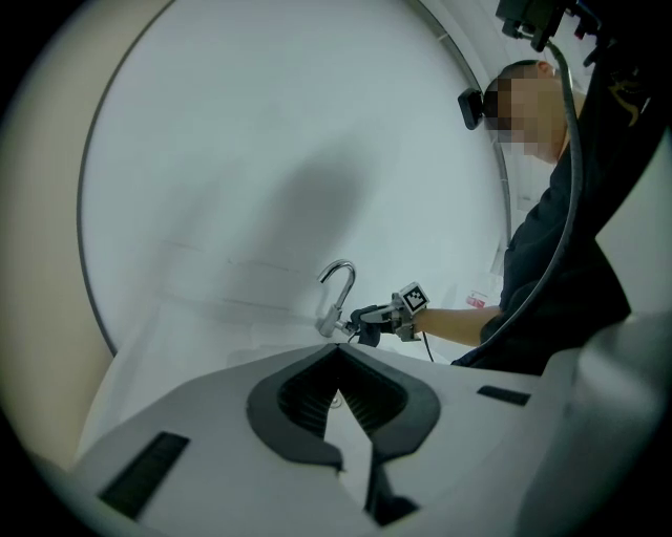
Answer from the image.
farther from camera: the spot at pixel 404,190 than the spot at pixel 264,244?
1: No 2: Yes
2
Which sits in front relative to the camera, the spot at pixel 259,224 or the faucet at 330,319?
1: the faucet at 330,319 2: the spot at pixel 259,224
2
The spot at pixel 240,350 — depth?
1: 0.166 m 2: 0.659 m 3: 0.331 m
3
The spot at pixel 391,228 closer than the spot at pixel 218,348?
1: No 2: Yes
1
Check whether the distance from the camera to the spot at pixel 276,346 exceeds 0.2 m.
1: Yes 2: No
1
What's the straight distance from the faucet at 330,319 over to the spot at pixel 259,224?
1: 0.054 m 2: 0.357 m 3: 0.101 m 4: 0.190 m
2
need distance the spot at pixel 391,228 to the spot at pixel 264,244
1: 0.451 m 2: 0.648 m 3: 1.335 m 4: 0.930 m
1
